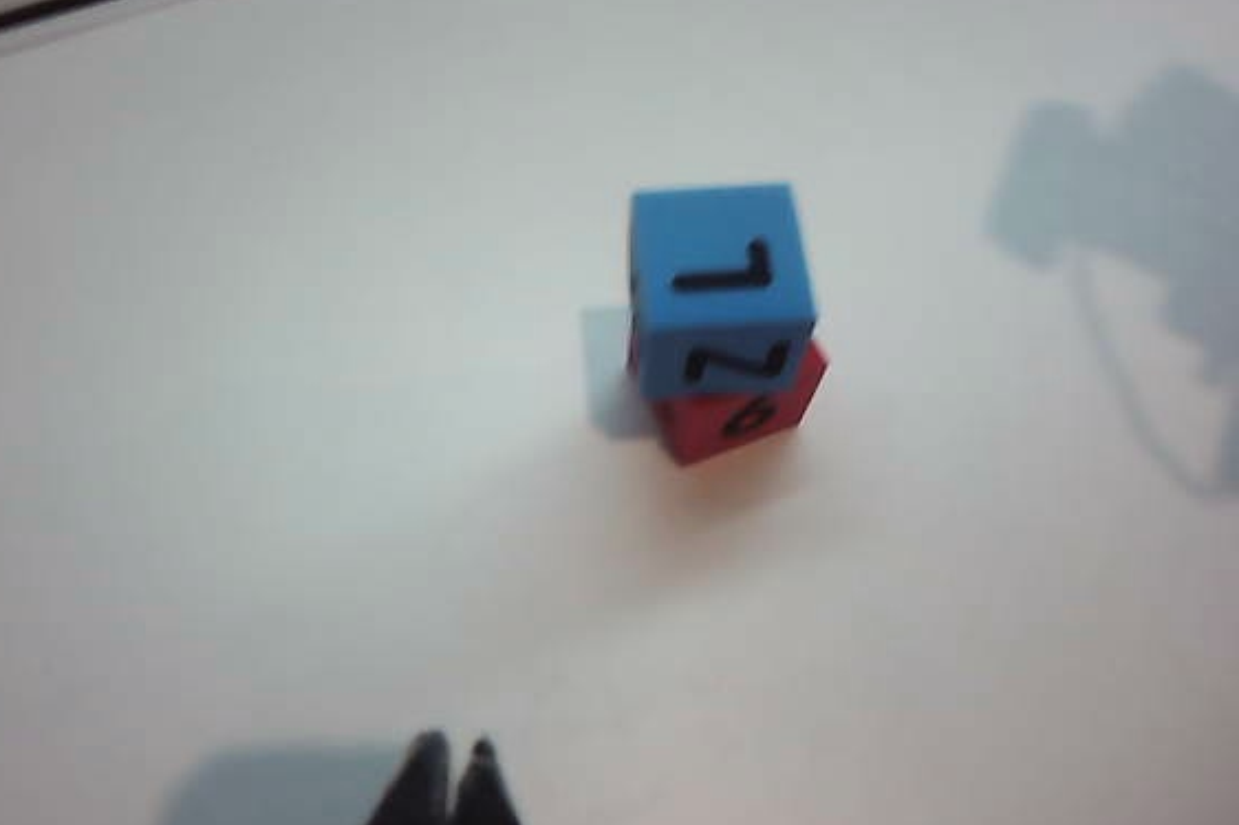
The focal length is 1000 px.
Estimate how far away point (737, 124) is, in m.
0.452
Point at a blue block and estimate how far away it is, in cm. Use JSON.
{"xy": [722, 292], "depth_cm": 29.4}
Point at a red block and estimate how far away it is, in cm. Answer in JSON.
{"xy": [713, 424], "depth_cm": 34.8}
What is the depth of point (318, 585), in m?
0.361
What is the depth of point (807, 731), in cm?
33.4
